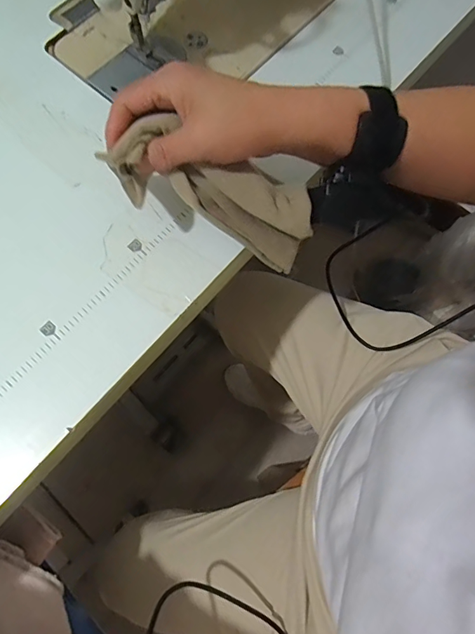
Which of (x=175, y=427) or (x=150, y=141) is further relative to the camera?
(x=175, y=427)

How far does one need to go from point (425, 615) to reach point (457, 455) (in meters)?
0.078

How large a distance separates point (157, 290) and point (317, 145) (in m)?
0.173

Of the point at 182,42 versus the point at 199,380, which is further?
the point at 199,380

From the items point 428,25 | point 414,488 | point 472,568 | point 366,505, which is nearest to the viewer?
point 472,568

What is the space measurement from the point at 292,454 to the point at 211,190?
2.684 feet

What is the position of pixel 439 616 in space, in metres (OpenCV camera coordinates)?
(0.094, 0.139, 0.202)

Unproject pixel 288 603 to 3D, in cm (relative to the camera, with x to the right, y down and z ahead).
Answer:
(5.5, 30.6, 46.4)

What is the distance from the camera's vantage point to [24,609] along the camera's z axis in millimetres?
392

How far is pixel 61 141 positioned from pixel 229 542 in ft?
1.560

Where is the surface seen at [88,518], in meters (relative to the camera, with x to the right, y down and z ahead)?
(-0.320, 0.433, 0.931)

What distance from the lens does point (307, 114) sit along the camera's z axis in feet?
0.928

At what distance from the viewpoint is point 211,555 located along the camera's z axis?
1.690 ft

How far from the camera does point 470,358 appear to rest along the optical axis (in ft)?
0.890

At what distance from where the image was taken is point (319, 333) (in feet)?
1.931

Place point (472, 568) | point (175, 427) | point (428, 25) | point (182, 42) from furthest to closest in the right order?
point (175, 427) → point (428, 25) → point (182, 42) → point (472, 568)

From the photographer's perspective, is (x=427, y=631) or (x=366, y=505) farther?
(x=366, y=505)

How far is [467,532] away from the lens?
8.22 inches

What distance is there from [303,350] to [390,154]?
1.084 feet

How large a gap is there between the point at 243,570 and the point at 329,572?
183 millimetres

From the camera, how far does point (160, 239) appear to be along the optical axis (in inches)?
15.22

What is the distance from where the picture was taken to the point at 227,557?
509mm

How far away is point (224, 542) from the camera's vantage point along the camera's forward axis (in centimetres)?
52.0
